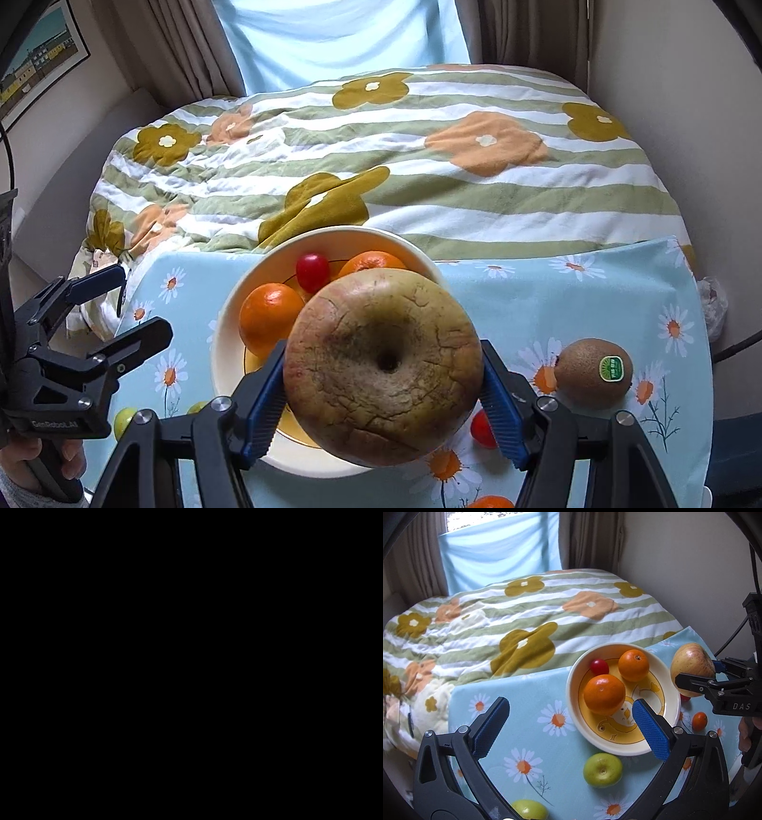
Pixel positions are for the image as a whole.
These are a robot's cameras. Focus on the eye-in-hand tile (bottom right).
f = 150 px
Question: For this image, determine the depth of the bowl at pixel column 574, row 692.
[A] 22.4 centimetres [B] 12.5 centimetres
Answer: [A]

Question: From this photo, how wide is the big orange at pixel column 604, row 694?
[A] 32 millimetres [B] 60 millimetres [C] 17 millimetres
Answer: [B]

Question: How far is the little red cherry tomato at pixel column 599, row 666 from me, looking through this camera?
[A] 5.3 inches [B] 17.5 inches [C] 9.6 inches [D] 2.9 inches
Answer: [C]

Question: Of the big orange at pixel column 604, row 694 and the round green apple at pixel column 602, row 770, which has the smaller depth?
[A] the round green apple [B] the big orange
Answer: [A]

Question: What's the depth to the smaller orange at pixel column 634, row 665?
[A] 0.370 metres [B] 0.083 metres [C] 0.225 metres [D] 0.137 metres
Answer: [C]

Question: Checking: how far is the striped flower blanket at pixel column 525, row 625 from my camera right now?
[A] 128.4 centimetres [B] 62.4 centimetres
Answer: [B]

